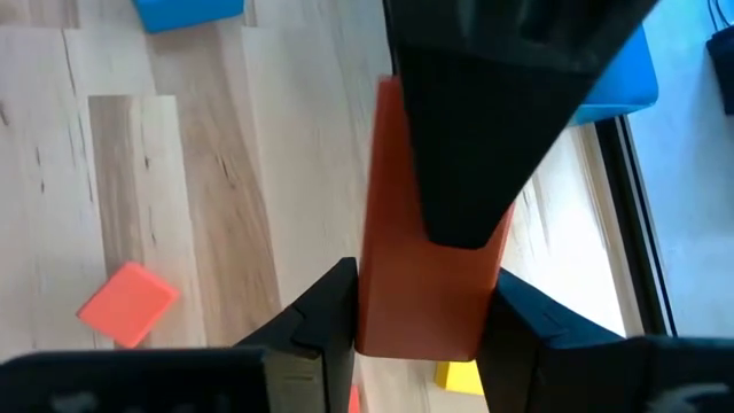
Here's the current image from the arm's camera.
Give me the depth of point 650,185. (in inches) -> 13.9 in.
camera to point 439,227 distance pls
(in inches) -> 2.8 in.
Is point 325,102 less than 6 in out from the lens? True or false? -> False.
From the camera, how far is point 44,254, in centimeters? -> 19.0 cm.
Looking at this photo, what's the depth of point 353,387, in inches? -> 8.4 in.
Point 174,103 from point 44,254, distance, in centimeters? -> 10.6 cm.
